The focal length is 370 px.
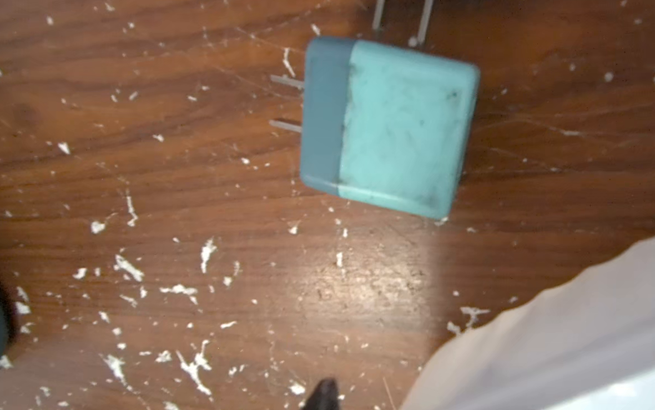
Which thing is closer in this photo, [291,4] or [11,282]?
[291,4]

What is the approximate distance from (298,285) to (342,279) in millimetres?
22

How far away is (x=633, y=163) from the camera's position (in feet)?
0.316

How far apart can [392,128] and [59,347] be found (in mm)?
257

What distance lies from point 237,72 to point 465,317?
121 millimetres

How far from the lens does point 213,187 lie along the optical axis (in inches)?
6.59

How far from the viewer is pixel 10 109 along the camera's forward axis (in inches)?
7.94

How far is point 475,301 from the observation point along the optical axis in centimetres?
13.3

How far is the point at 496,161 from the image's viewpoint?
114mm

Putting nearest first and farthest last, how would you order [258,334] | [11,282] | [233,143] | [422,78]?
[422,78] < [233,143] < [258,334] < [11,282]

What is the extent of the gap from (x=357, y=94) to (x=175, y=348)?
17.2 cm

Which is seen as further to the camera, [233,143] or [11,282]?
[11,282]

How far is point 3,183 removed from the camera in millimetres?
225

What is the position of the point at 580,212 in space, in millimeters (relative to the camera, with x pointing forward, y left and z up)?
(107, -81, -2)

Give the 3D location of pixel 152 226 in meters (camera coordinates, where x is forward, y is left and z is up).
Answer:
(0.190, 0.078, -0.009)

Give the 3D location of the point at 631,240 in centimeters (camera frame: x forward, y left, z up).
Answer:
(10.3, -9.5, -1.1)

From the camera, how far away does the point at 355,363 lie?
16.7 cm

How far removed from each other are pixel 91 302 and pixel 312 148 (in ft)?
0.595

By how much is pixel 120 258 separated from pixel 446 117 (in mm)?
180

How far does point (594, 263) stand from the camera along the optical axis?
0.110 meters

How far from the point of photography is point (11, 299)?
0.261 m

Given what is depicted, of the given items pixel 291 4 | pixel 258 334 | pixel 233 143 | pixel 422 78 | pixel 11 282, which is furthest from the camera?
pixel 11 282

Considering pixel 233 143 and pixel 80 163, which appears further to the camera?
pixel 80 163
